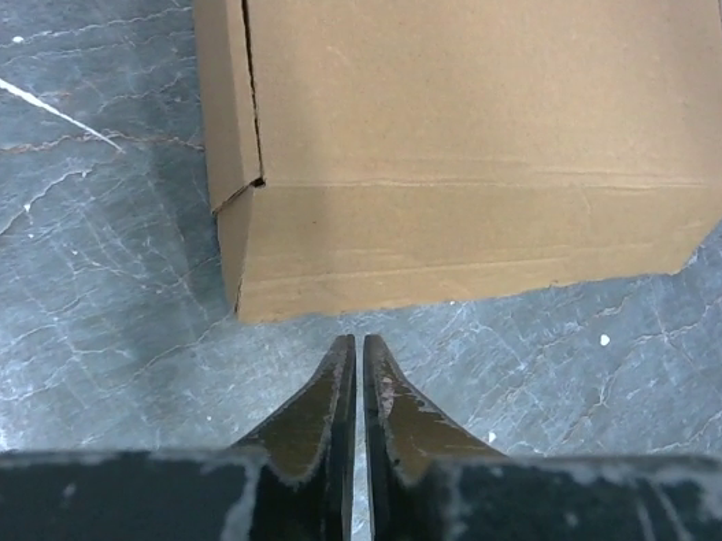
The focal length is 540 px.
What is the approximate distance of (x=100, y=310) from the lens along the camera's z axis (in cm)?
19.7

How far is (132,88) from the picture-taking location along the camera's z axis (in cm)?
20.6

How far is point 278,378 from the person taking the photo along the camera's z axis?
0.739 ft

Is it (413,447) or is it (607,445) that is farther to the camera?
(607,445)

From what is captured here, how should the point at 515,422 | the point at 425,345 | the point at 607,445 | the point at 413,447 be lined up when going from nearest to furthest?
the point at 413,447 < the point at 425,345 < the point at 515,422 < the point at 607,445

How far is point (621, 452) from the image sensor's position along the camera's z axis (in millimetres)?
316

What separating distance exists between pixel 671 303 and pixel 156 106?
12.77 inches

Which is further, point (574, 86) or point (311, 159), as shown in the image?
point (574, 86)

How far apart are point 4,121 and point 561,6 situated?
22.2 centimetres

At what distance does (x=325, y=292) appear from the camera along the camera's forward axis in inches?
8.27

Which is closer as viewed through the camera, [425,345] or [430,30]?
[430,30]

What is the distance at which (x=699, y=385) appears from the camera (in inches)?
13.90

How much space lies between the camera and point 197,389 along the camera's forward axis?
0.21 m

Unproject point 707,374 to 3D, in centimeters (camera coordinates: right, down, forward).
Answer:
(23.5, 7.1, 35.8)

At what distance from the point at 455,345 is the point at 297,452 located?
20.1 cm

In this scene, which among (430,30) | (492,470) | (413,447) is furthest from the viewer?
(430,30)

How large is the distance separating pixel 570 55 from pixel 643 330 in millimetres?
187

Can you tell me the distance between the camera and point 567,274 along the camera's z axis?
269 mm

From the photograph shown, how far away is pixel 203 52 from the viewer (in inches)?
7.89

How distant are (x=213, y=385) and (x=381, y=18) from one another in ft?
0.50

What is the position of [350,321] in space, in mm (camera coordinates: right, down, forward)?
(-5, 23, 241)

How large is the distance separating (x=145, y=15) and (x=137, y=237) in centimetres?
8.8

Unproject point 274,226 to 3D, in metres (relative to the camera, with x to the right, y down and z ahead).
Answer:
(-0.028, -0.014, 0.176)
